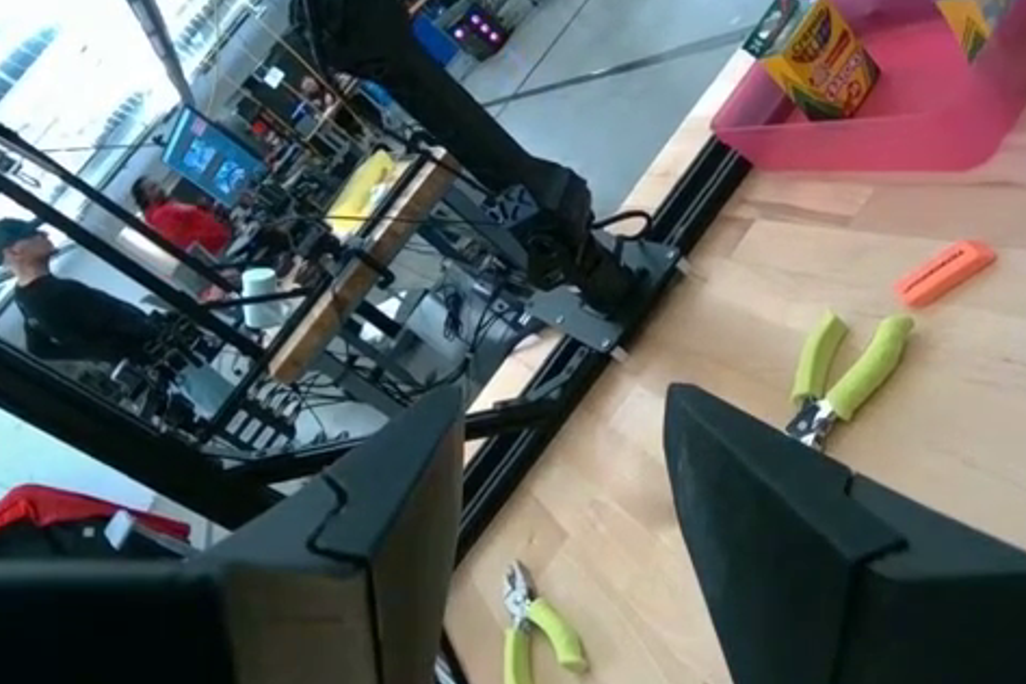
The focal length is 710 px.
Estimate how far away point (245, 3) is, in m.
4.827
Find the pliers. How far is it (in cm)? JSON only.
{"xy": [531, 611], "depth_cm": 53.4}
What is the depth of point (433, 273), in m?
3.370
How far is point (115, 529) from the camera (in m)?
2.440
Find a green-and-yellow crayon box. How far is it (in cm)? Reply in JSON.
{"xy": [804, 44], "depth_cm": 59.5}
